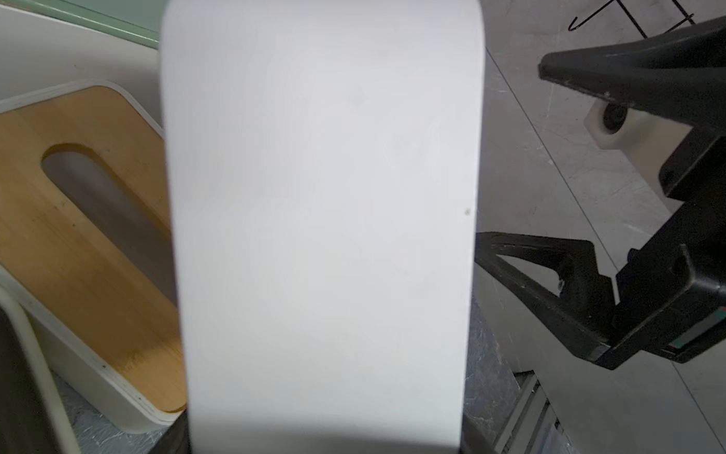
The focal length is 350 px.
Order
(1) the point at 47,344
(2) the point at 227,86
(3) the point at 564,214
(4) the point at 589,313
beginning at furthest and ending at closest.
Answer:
(3) the point at 564,214 > (4) the point at 589,313 > (1) the point at 47,344 > (2) the point at 227,86

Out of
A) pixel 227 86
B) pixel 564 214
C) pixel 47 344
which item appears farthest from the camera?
pixel 564 214

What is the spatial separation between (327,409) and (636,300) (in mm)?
162

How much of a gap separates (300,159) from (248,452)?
0.198 ft

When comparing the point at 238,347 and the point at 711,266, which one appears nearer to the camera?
the point at 238,347

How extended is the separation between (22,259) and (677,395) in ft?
2.364

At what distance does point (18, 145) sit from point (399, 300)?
216 millimetres

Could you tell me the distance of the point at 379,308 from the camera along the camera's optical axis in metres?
0.070

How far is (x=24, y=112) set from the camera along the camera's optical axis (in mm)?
170

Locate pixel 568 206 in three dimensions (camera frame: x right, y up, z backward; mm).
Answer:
(308, 29, -572)

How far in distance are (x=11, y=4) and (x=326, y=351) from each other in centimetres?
22.5

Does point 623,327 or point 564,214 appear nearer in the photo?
point 623,327

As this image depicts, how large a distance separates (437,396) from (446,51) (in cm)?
6.3

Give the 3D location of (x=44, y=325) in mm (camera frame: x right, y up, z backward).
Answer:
(-145, -42, -143)

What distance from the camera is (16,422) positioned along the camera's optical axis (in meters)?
0.117

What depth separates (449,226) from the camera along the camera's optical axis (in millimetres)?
67

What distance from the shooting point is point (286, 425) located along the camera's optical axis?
0.073 m

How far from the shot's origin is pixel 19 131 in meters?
0.165

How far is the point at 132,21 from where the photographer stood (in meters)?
0.192

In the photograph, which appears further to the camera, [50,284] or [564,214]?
[564,214]

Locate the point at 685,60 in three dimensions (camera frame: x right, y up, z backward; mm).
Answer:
(102, 49, -124)

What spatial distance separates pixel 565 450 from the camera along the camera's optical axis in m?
0.577

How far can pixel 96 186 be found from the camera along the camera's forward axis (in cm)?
18.6
